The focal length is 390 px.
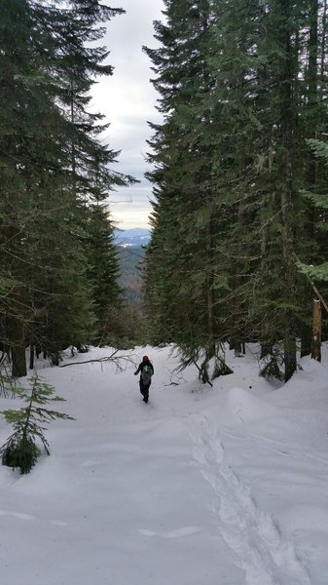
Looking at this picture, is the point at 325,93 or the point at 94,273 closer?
the point at 325,93

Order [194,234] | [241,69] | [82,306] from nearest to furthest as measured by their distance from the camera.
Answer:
[241,69], [194,234], [82,306]

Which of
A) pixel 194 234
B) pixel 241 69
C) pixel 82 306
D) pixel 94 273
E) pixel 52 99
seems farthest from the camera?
pixel 94 273

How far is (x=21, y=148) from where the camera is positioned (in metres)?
12.5

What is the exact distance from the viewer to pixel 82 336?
60.6 feet

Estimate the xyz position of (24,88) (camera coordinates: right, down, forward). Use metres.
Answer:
(-3.86, -5.65, 10.82)

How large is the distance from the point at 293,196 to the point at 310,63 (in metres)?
4.77

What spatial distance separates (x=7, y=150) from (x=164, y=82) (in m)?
8.21

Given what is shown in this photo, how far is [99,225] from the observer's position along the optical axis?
13.2m

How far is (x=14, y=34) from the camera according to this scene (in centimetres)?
1025

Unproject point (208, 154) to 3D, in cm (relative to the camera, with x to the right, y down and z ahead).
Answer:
(167, -513, 1453)

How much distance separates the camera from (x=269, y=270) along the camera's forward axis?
10.9 metres

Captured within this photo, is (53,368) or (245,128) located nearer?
(245,128)

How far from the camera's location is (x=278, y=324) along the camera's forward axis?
11367 mm

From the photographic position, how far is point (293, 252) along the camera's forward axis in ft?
34.8

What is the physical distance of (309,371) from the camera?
11500 millimetres

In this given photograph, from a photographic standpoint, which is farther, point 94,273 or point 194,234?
point 94,273

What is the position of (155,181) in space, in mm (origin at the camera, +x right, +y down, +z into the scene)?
(-438, -5522, 19516)

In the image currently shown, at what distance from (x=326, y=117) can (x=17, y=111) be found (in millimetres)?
8938

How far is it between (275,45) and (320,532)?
32.6 feet

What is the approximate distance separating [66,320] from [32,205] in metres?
7.12

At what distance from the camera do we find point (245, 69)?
11086mm

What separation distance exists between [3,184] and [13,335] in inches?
184
